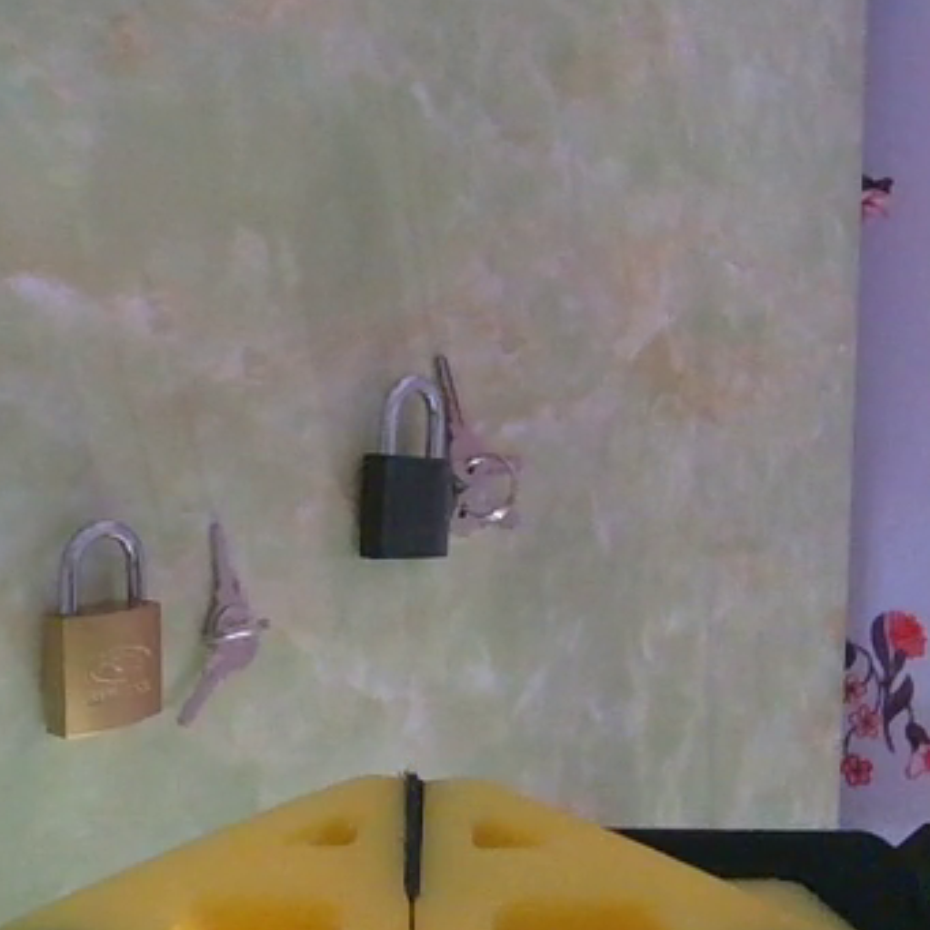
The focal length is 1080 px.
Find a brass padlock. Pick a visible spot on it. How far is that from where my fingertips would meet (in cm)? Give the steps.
Where the fingertips would meet: pixel (416, 765), depth ≈ 9.5 cm
Brass padlock: pixel (99, 655), depth ≈ 21.6 cm
Forward = object depth - fingertip depth = 21.6 - 9.5 = 12.1 cm
Right of the fingertips ≈ -6.2 cm
Down from the fingertips ≈ 1.6 cm
Straight-line distance = sqrt(forward^2 + right^2 + down^2) = sqrt(12.1^2 + (-6.2)^2 + 1.6^2) = 13.7 cm
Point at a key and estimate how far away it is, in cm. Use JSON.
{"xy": [219, 636], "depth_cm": 24.9}
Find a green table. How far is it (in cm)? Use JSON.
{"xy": [77, 105], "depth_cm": 22.1}
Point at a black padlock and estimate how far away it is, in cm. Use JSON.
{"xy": [407, 492], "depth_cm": 29.2}
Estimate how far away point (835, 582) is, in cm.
63.7
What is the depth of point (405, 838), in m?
0.076
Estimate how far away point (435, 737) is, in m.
0.321
